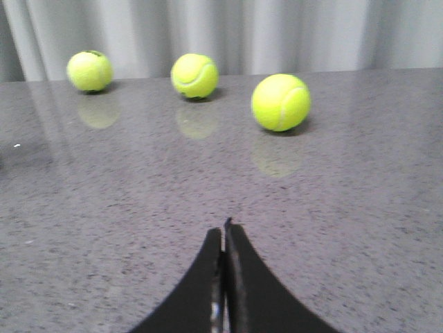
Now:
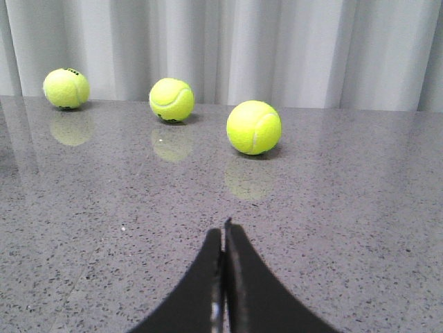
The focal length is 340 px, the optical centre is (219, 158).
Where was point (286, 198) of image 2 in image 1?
[316, 178]
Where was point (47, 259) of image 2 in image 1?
[85, 254]
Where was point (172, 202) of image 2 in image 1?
[200, 188]
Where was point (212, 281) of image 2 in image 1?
on the gripper
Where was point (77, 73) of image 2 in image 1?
[99, 55]
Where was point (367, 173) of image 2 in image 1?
[404, 144]
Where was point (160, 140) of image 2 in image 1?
[186, 120]
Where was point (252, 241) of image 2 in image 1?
[281, 228]
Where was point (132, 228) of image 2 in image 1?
[163, 219]
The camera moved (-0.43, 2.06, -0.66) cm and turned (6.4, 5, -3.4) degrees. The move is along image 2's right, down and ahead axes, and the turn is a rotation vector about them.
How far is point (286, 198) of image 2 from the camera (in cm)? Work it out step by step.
Match in image 1: (316, 178)
Lens distortion: small
Corrected for the turn = (316, 178) rotated by (-6.4, -5, 3.4) degrees = (283, 221)
Shift in y = 221 - 198 = 23 px
Pixels from centre = 221 - 158 = 63 px
Depth = (focal length · move down - pixels from centre · move ahead) / shift = (340 · 2.06 - 63 · (-0.66)) / 23 = (700.4 - (-41.58)) / 23 = 741.98 / 23 = 32.3 cm
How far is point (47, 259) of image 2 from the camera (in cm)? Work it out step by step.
Match in image 1: (85, 254)
Lens distortion: small
Corrected for the turn = (85, 254) rotated by (-6.4, -5, 3.4) degrees = (36, 292)
Shift in y = 292 - 259 = 33 px
Pixels from centre = 292 - 158 = 134 px
Depth = (focal length · move down - pixels from centre · move ahead) / shift = (340 · 2.06 - 134 · (-0.66)) / 33 = (700.4 - (-88.44)) / 33 = 788.84 / 33 = 23.9 cm
